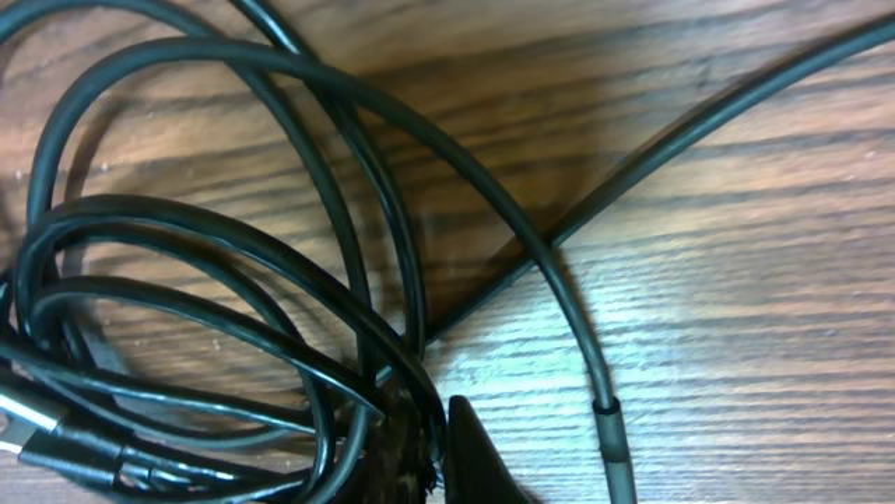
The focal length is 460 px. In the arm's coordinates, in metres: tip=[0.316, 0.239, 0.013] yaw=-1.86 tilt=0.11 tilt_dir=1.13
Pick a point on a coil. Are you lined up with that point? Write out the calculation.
Coil: at (210, 265)
Spot straight below the gripper: (452, 357)
Offset right in the image ≈ -0.056 m
Offset up in the image ≈ 0.025 m
Image right, in the arm's axes = (cos(yaw), sin(yaw)) = (cos(-1.86), sin(-1.86)) = (-0.285, -0.958)
Image up, in the arm's axes = (-sin(yaw), cos(yaw)) = (0.958, -0.285)
Move = offset right × image right + offset up × image up = -0.056 × (-0.285, -0.958) + 0.025 × (0.958, -0.285) = (0.040, 0.047) m
New position = tip + move = (0.316, 0.239) + (0.040, 0.047) = (0.356, 0.286) m
Length of the move = √(0.040² + 0.047²) = 0.062 m
Lined up (within 0.02 m)? 0.062 ≥ 0.02, so no
